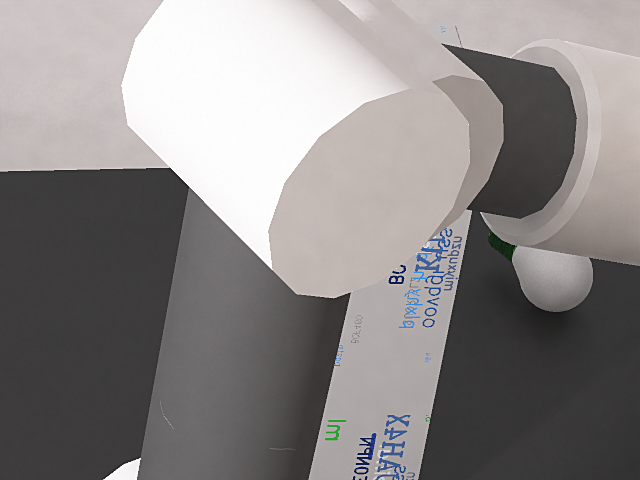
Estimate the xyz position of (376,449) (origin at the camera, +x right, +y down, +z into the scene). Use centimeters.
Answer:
(2.2, 8.3, 108.5)

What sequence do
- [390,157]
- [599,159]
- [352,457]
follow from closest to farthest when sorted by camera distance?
1. [390,157]
2. [599,159]
3. [352,457]

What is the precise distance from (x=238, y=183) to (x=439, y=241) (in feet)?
1.036

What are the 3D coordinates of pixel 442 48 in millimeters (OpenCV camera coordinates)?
(37, -58, 833)

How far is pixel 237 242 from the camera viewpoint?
741mm

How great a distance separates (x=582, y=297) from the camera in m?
1.224

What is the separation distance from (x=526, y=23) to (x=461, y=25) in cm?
6.6

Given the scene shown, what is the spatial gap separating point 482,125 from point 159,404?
0.134m

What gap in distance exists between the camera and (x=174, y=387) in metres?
0.780

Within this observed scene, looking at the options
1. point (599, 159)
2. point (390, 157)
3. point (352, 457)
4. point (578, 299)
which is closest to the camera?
point (390, 157)

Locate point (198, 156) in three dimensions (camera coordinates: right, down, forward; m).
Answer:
(-0.032, -0.022, 0.727)

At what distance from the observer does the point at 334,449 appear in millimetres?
1082

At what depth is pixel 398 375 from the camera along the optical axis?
106.2cm

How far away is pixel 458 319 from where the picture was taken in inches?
48.19

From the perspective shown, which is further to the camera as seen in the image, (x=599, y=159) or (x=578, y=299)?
(x=578, y=299)

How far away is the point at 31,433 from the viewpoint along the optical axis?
3.703 ft

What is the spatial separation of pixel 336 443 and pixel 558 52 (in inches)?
10.01

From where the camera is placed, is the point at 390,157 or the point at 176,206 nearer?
the point at 390,157

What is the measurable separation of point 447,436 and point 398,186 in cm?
44.4

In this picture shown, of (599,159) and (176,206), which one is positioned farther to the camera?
(176,206)

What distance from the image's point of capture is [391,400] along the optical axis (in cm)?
107.0

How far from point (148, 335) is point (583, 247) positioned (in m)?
0.343

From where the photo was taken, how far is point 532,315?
1233 millimetres
